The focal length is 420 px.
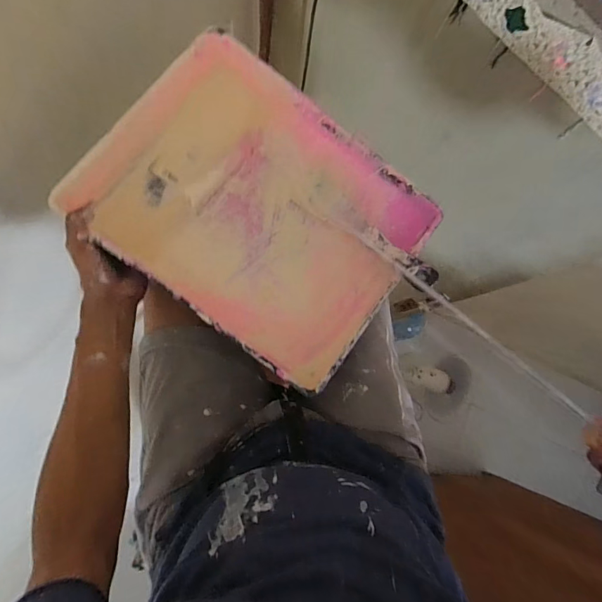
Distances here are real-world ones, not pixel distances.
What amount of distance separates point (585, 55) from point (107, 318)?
0.641 m

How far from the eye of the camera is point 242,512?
1.199ft

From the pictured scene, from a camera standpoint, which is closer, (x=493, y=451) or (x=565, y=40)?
(x=565, y=40)

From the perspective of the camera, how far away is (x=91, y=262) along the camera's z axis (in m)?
0.433

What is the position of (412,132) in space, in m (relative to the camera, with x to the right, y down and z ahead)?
(0.232, -0.351, 0.867)

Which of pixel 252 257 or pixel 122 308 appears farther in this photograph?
pixel 252 257

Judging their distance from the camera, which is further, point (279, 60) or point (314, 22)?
point (279, 60)

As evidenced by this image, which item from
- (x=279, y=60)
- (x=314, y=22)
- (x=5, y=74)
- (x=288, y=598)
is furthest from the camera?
(x=279, y=60)

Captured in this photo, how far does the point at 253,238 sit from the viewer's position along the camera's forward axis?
50.2 centimetres

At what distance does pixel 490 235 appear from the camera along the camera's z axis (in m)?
0.909

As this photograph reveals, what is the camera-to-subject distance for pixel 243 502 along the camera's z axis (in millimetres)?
375

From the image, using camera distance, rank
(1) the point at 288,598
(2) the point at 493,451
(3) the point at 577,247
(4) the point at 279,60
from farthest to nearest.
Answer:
1. (2) the point at 493,451
2. (4) the point at 279,60
3. (3) the point at 577,247
4. (1) the point at 288,598

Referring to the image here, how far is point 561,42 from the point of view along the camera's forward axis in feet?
1.714

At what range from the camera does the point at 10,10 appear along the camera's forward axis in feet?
1.290

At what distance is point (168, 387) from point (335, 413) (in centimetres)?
19.8

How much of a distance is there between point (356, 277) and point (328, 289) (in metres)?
0.036

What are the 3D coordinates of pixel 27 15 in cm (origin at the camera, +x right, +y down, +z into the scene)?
(-27.0, -28.2, 41.1)

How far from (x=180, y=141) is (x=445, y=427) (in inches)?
81.72

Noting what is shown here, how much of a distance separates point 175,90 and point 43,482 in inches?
17.16

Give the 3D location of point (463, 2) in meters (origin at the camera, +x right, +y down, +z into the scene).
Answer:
(0.226, -0.416, 0.579)

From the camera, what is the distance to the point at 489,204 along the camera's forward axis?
87.0cm

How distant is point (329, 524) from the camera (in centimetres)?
35.1

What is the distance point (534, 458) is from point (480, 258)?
4.609 feet
